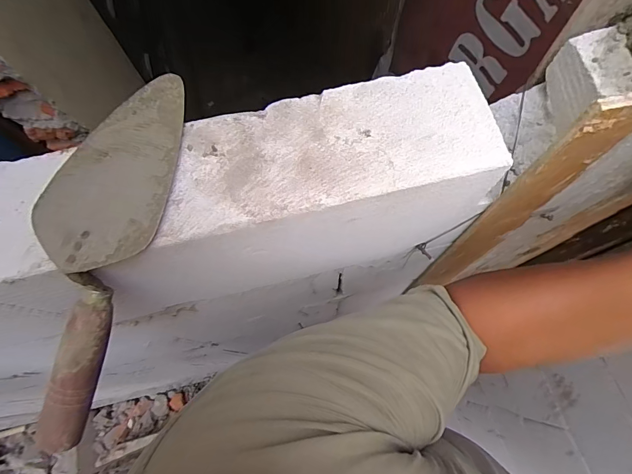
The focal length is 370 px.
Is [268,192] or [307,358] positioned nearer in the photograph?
[307,358]

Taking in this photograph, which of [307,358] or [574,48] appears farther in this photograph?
[574,48]

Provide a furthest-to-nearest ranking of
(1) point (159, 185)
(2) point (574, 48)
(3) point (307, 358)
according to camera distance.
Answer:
(2) point (574, 48) > (1) point (159, 185) > (3) point (307, 358)

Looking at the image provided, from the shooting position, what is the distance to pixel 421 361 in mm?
276

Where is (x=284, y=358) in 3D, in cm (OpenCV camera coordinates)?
(-2.0, 7.8, 23.5)

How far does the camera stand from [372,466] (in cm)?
20.0

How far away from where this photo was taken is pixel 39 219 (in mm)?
269

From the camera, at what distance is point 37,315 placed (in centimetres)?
35.0

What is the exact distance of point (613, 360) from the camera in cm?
56.3

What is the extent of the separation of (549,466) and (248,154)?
1.010 metres

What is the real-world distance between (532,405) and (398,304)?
756mm

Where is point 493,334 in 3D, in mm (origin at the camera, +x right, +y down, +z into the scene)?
(159, 88, 329)

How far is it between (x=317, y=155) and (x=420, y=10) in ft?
3.274

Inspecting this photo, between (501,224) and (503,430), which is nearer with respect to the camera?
(501,224)

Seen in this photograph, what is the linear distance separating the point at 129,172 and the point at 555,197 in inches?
14.40

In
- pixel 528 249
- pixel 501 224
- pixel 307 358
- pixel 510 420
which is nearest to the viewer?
pixel 307 358

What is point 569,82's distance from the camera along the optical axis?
0.312m

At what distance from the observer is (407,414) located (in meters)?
0.245

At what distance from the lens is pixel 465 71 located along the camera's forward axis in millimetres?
295

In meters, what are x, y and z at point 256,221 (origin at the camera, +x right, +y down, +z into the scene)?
(-0.043, -0.011, 0.263)

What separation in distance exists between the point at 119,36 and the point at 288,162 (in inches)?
58.03

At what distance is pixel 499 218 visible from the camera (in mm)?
365

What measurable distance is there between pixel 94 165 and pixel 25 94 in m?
0.724
